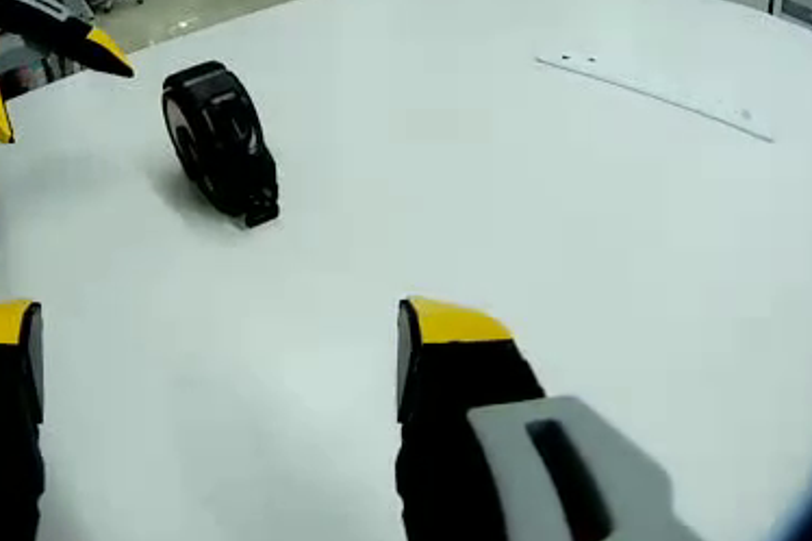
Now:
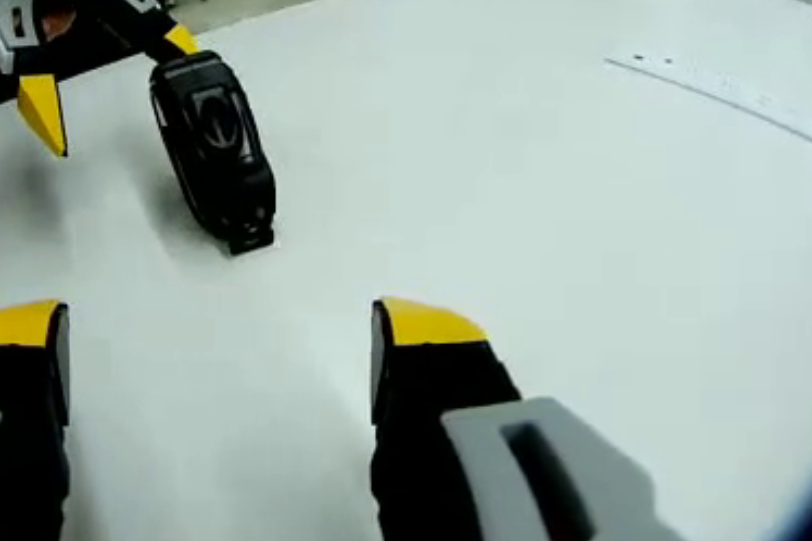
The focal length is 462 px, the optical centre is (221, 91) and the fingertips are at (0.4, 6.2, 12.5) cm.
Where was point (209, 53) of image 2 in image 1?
[214, 63]
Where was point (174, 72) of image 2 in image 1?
[192, 81]
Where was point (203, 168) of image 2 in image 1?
[220, 158]
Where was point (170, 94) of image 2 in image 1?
[188, 98]
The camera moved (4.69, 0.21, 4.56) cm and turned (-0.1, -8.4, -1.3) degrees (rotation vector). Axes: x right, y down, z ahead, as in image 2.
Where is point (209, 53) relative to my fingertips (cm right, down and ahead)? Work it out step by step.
Same point in image 1: (214, 63)
Lens distortion: small
Corrected for the turn = (214, 63) rotated by (0.1, 8.4, 1.3) degrees = (283, 63)
Disparity in x = 283 - 209 = 74 px
Pixels from centre = 283 - 221 = 62 px
Depth = (focal length * move right - pixels from centre * move ahead) / disparity = (462 * 4.69 - 62 * 4.56) / 74 = (2166.78 - 282.72) / 74 = 1884.06 / 74 = 25.5 cm
Right of the camera = (x - centre x) * depth / focal length = (209 - 221) * 25.5 / 462 = -0.7 cm
Down from the camera = (y - centre y) * depth / focal length = (53 - 91) * 25.5 / 462 = -2.1 cm
Offset = (right, down, depth) - fingertips = (-0.7, -2.1, 25.5) - (0.4, 6.2, 12.5) = (-1.1, -8.3, 13.0) cm
Would closing now pinch that exact spot? no
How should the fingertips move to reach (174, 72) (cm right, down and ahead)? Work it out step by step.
Same point in image 1: (192, 81)
Lens distortion: small
Corrected for the turn = (192, 81) rotated by (0.1, 8.4, 1.3) degrees = (260, 80)
Disparity in x = 260 - 174 = 86 px
Pixels from centre = 260 - 221 = 39 px
Depth = (focal length * move right - pixels from centre * move ahead) / disparity = (462 * 4.69 - 39 * 4.56) / 86 = (2166.78 - 177.84) / 86 = 1988.94 / 86 = 23.1 cm
Right of the camera = (x - centre x) * depth / focal length = (174 - 221) * 23.1 / 462 = -2.4 cm
Down from the camera = (y - centre y) * depth / focal length = (72 - 91) * 23.1 / 462 = -1.0 cm
Offset = (right, down, depth) - fingertips = (-2.4, -1.0, 23.1) - (0.4, 6.2, 12.5) = (-2.8, -7.2, 10.6) cm
Would closing now pinch that exact spot? no
